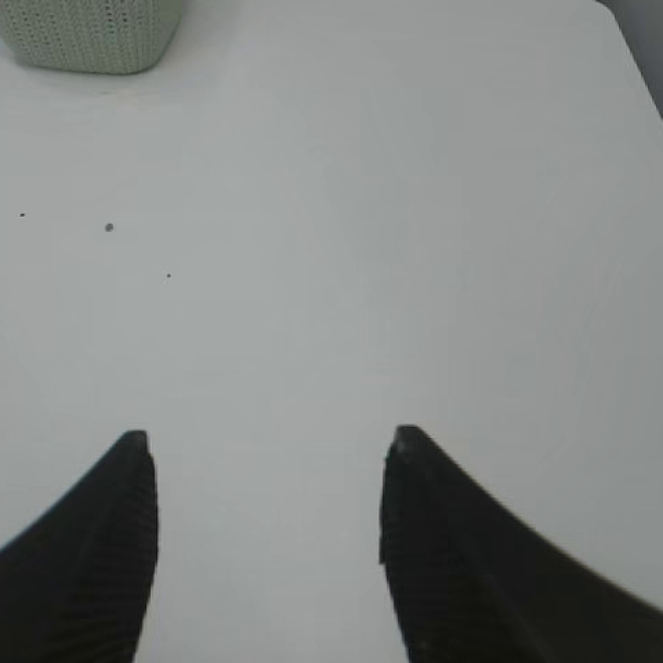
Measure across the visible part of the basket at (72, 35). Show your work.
Actual size ≈ 12.7 cm
Opposite edges: (2, 37), (170, 37)
Size in pixels = 170 - 2 = 168 px
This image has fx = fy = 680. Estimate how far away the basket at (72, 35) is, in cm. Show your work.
Depth = focal length * actual size / size in pixels = 680 * 12.7 / 168 = 51.4 cm
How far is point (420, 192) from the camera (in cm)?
47.9
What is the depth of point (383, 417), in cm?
36.9
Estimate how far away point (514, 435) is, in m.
0.365
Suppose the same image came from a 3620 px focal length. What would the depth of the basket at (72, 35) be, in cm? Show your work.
Depth = focal length * actual size / size in pixels = 3620 * 12.7 / 168 = 273.7 cm
